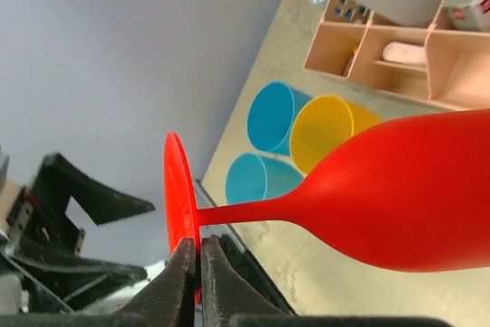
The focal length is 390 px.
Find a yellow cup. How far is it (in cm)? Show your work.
Pixel: (332, 118)
Endpoints: (290, 150), (355, 104)
Size in the image = sqrt((355 - 290)^2 + (150 - 104)^2) = 80 px
Actual size ≈ 8.5 cm
Depth = focal length * actual size / size in the image = 390 * 8.5 / 80 = 41.4 cm
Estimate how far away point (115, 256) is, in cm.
96.2
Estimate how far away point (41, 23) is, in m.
0.625
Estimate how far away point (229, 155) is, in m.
0.816
